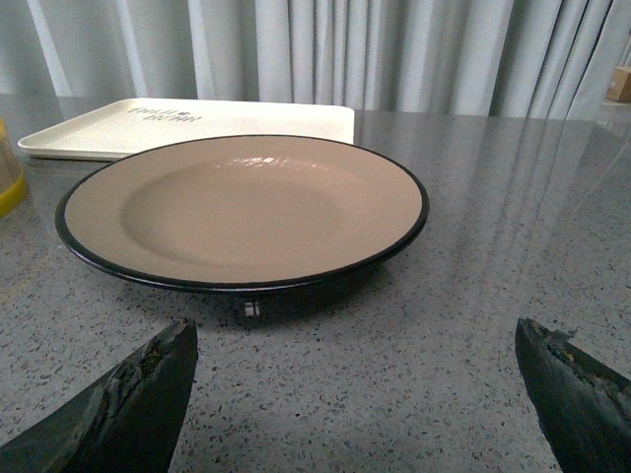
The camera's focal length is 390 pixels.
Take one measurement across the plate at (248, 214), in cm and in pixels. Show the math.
Physical size ≈ 20.3 cm
Edge pixels: (56, 214), (427, 214)
Size in the image = 427 - 56 = 371 px
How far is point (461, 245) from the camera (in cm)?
29.0
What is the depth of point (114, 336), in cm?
20.3
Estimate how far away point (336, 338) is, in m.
0.20
